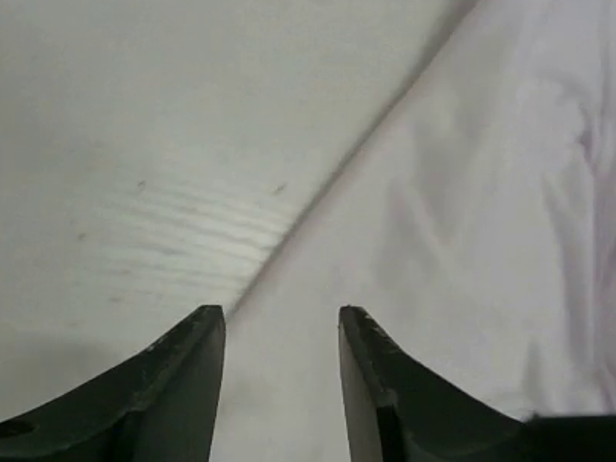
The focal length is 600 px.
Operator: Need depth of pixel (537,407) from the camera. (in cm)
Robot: The depth is 29.3 centimetres.
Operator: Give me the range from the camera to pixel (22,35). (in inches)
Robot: Roughly 8.0 inches from the viewpoint.
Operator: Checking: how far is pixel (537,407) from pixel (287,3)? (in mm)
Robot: Looks like 224 millimetres.
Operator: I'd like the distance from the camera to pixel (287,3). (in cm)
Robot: I'd estimate 25.4 centimetres.
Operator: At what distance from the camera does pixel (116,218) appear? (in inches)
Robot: Depth: 8.2 inches.
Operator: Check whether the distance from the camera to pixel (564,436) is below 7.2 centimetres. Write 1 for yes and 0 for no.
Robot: 1
